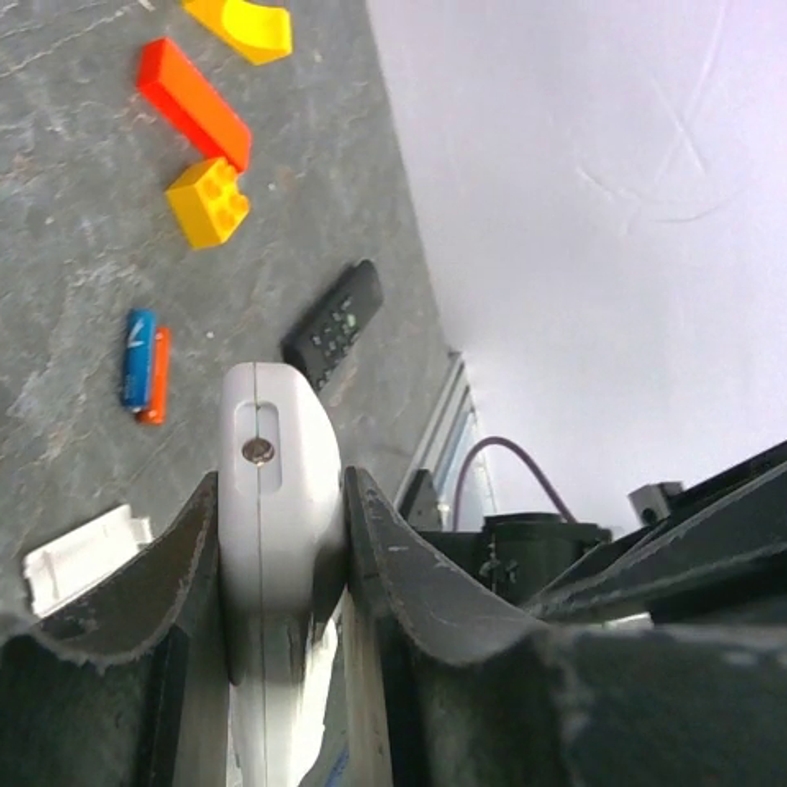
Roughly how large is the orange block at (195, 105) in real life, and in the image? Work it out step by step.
Real span ≈ 7.5 cm
Edge pixels: (143, 53), (248, 158)
Span in pixels = √((248 - 143)² + (158 - 53)²) = 148 px
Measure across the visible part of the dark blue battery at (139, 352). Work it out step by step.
Real span ≈ 4.3 cm
Edge pixels: (134, 412), (143, 311)
Span in pixels = √((143 - 134)² + (412 - 311)²) = 101 px
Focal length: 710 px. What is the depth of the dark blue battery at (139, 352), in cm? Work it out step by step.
Depth = focal length × real span / span in pixels = 710 × 4.3 / 101 = 30.2 cm
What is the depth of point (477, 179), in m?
0.69
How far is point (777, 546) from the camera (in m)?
0.16
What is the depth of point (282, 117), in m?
0.45
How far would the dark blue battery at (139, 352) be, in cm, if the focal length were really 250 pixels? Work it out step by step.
Depth = focal length × real span / span in pixels = 250 × 4.3 / 101 = 10.6 cm
